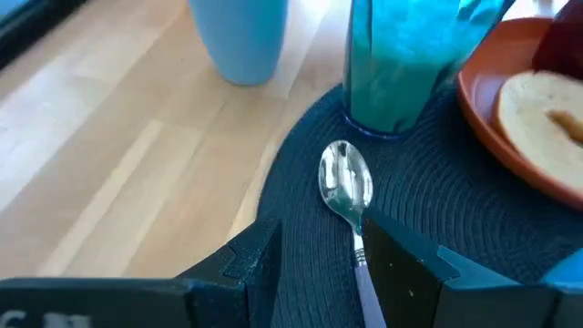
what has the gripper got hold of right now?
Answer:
nothing gripped, jaws open around a spoon
The shiny metal spoon at (346, 188) closer than 5in to the fingertips? True or false?
Answer:
True.
What is the current distance between the fingertips and the matte blue cup at (239, 37) in inches? Round it.
Answer:
6in.
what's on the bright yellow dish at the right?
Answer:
the dish is actually reddish-orange, not yellow, and it has a cut piece of fruit on it.
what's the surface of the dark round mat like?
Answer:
it has a woven, ridged texture.
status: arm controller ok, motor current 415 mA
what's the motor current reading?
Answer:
415 mA
